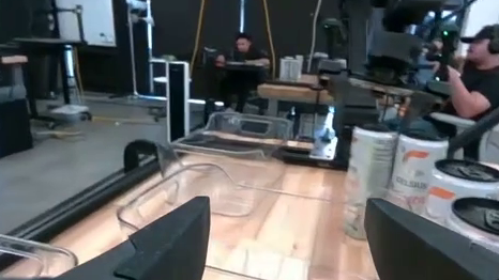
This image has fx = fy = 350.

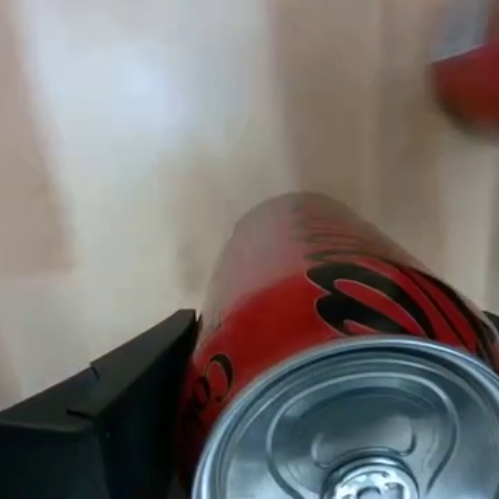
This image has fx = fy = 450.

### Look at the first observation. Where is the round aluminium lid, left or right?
right

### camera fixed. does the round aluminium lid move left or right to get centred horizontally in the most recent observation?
left

